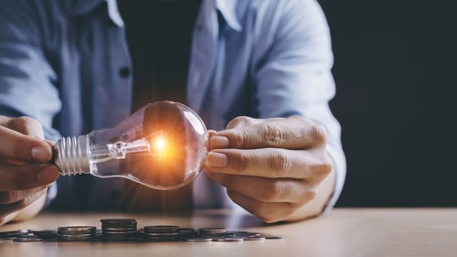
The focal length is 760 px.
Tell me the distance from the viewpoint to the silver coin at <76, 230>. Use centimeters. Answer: It's roughly 50.1 cm from the lens.
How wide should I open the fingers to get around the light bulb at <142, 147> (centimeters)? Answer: 5.1 cm, roughly.
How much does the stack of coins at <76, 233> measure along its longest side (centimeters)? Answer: That's around 2.5 cm.
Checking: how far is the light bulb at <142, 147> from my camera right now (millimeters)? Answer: I'd say 515 mm.
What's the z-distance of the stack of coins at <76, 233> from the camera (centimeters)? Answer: It's 50.0 cm away.
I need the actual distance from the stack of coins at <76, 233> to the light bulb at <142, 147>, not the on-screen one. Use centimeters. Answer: The distance is about 7.2 cm.
